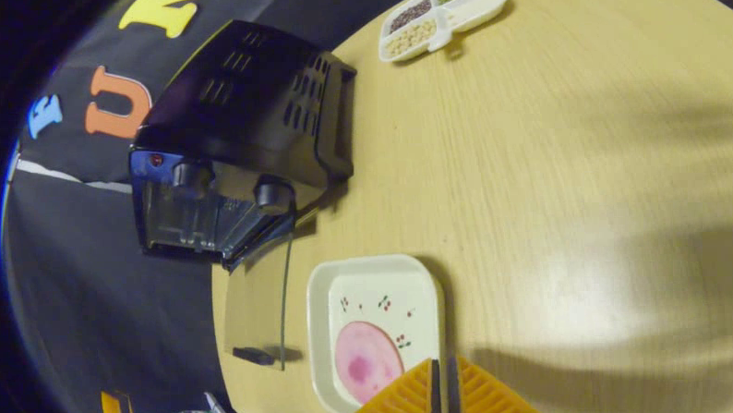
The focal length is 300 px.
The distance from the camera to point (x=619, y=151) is 10.2 centimetres.
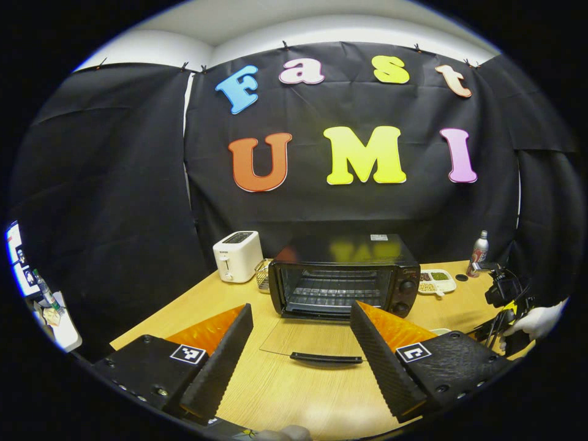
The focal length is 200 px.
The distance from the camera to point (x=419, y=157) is 65.1 centimetres.
